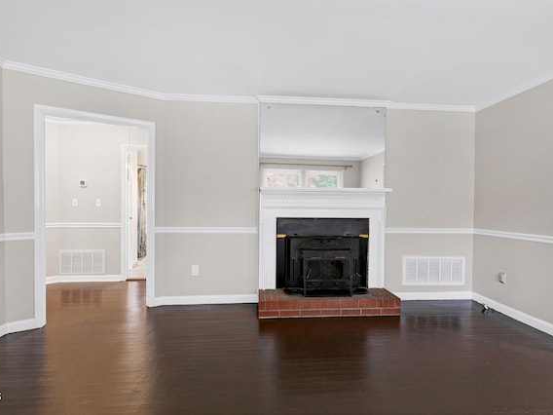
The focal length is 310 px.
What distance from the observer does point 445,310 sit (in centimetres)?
348

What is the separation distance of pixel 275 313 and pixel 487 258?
255cm

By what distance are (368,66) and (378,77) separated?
0.92 feet

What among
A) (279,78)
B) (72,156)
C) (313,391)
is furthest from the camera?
(72,156)

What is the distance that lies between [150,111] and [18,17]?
4.70 feet

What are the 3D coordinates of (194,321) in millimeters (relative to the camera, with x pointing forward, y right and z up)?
(3135, -814, -1133)

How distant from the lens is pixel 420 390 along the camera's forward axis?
2015mm

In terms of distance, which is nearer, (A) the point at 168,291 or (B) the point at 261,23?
(B) the point at 261,23

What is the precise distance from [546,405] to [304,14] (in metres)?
2.82

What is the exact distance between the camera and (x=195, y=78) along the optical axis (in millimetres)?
3085

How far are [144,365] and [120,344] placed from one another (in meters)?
0.49

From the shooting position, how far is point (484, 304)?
361cm

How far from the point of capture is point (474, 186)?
384 centimetres

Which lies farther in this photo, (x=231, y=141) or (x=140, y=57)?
(x=231, y=141)

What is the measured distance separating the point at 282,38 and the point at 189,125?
1.68 metres

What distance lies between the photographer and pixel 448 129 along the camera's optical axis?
12.5ft

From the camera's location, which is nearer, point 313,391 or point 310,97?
point 313,391

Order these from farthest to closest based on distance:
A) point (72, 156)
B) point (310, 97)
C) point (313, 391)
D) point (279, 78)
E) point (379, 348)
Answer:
point (72, 156), point (310, 97), point (279, 78), point (379, 348), point (313, 391)

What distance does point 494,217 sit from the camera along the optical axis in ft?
11.6

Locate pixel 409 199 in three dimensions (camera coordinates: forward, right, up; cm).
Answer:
(382, 162, 10)

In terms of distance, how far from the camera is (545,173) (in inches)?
114

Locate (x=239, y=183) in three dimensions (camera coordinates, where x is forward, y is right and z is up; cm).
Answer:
(368, -44, 28)

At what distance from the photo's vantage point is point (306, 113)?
12.0ft
